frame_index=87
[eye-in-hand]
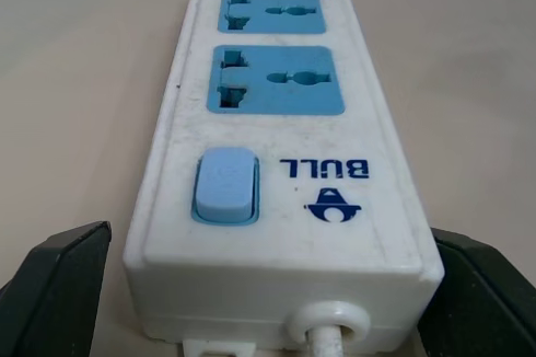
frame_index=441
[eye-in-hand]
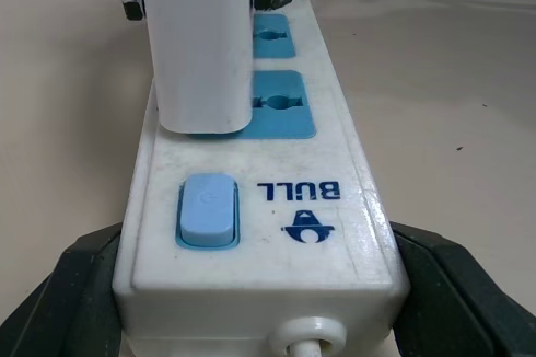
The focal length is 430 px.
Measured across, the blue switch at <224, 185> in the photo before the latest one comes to 0.012 m.
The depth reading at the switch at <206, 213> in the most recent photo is 0.088 m.
